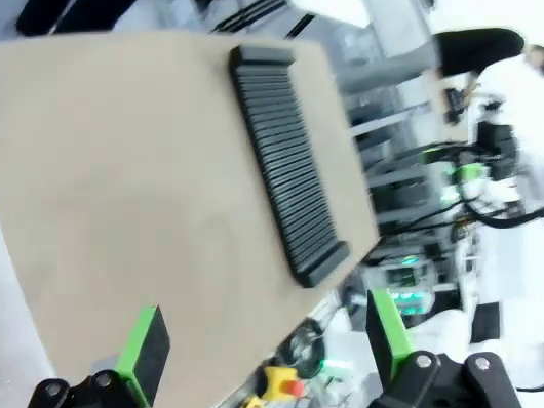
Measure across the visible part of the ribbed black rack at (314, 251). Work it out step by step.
Actual span ≈ 48.1 cm
Opposite edges: (256, 47), (323, 278)
Apparent span = √((323 - 256)² + (278 - 47)²) = 241 px
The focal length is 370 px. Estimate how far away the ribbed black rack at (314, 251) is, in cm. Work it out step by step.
Depth = focal length · actual span / apparent span = 370 · 48.1 / 241 = 73.8 cm
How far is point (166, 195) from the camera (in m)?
0.541
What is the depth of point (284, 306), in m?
0.699
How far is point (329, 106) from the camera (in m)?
0.953
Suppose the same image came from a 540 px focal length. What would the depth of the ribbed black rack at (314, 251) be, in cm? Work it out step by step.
Depth = focal length · actual span / apparent span = 540 · 48.1 / 241 = 107.8 cm
